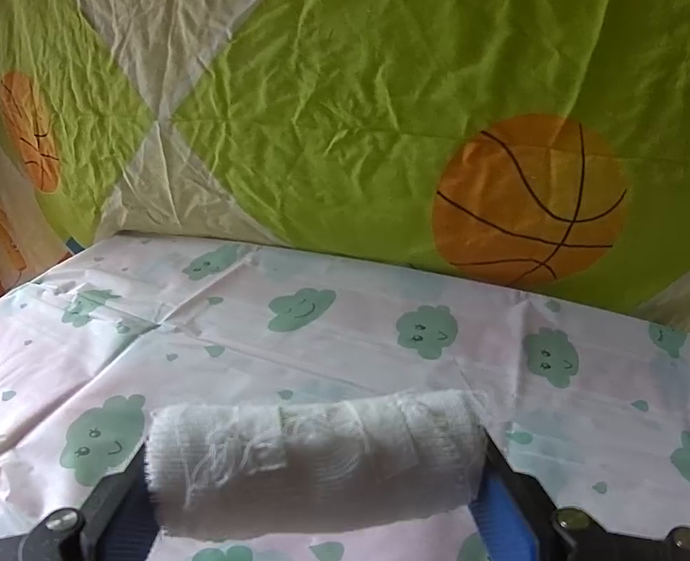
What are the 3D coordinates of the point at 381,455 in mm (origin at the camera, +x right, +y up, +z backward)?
(8, -38, -88)

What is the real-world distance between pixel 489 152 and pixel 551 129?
0.157ft

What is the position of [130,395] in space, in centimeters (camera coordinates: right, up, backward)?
(-12.7, -6.7, -22.8)

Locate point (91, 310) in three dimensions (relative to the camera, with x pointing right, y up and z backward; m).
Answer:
(-0.209, -0.022, -0.313)

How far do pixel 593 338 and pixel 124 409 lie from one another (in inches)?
12.91

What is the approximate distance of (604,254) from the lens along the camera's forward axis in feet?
0.960

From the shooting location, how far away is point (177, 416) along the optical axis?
94 mm

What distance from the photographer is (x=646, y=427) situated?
0.207 meters

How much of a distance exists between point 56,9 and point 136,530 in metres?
0.505

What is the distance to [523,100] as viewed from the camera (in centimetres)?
25.2

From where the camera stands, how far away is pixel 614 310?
12.52 inches

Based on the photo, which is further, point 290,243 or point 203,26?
point 290,243

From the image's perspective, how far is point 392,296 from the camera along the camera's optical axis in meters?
0.343

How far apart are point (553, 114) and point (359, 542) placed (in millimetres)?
272

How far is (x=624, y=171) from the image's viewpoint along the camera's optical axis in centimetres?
24.9

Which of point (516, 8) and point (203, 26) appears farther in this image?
point (203, 26)

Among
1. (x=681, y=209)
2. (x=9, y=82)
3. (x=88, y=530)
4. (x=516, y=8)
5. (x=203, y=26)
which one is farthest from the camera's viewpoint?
(x=9, y=82)

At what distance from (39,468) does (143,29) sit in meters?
0.356

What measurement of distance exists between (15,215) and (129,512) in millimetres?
707

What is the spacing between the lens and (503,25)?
0.233 meters

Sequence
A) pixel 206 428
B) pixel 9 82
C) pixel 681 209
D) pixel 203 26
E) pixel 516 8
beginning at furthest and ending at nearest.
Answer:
1. pixel 9 82
2. pixel 203 26
3. pixel 681 209
4. pixel 516 8
5. pixel 206 428

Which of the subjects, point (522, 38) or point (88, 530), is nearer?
point (88, 530)

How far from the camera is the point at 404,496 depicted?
86mm
